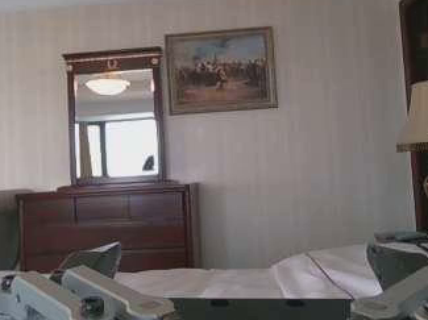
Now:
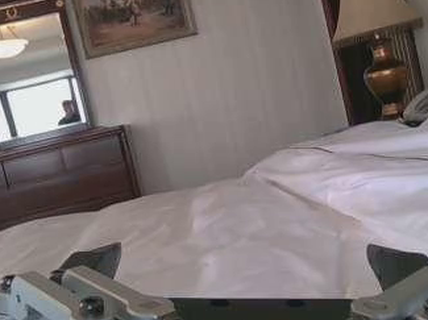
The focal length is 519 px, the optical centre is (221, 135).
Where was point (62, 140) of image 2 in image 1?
[132, 187]
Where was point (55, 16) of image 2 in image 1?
[150, 72]
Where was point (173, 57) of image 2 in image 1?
[250, 125]
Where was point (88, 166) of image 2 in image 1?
[150, 217]
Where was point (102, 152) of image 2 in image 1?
[165, 206]
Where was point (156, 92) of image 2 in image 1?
[228, 156]
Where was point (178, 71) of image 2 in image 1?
[252, 140]
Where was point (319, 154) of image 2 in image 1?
[317, 277]
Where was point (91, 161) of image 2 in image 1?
[153, 212]
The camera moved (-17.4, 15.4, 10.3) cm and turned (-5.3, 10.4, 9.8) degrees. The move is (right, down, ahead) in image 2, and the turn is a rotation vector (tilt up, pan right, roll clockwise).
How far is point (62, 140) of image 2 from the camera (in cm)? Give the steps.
Match in image 1: (132, 187)
Lens distortion: small
Corrected for the turn = (132, 187) rotated by (5.3, -10.4, -9.8) degrees = (39, 163)
Shift in x = 39 - 62 = -23 px
Pixels from centre = 39 - 221 = -182 px
Depth = (focal length · move right - pixels from centre · move ahead) / shift = (519 · (-17.4) - (-182) · 10.3) / (-23) = (-9030.6 - (-1874.6)) / (-23) = -7156 / (-23) = 311.1 cm
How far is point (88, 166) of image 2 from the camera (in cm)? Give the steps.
Match in image 1: (150, 217)
Lens distortion: small
Corrected for the turn = (150, 217) rotated by (5.3, -10.4, -9.8) degrees = (64, 190)
Shift in x = 64 - 88 = -24 px
Pixels from centre = 64 - 221 = -157 px
Depth = (focal length · move right - pixels from centre · move ahead) / shift = (519 · (-17.4) - (-157) · 10.3) / (-24) = (-9030.6 - (-1617.1)) / (-24) = -7413.5 / (-24) = 308.9 cm
